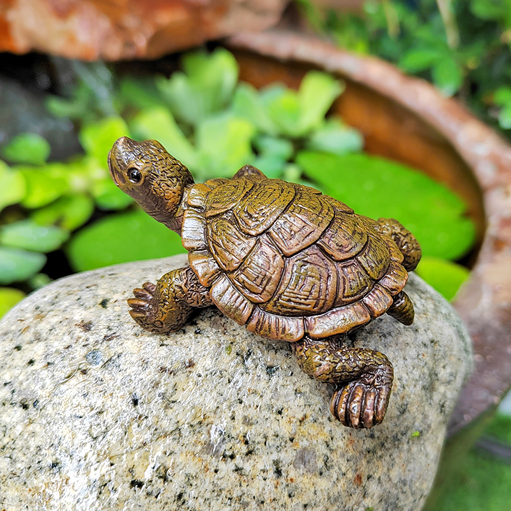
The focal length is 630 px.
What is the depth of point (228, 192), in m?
0.18
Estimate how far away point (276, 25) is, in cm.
37.3
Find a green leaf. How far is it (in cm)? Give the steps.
Position in the image: (396, 198)
Endpoints: (299, 153), (474, 237)
Size in pixels = √((474 - 299)² + (237 - 153)²) = 194 px
Actual size ≈ 9.7 cm
Distance = focal length × actual size / size in pixels = 630 × 9.7 / 194 = 31.5 cm
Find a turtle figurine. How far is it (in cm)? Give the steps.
Position in the image: (274, 267)
Endpoints: (108, 162), (392, 369)
Size in pixels = √((392 - 108)² + (369 - 162)²) = 351 px
Actual size ≈ 9.6 cm
Distance = focal length × actual size / size in pixels = 630 × 9.6 / 351 = 17.2 cm
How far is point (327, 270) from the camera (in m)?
0.17
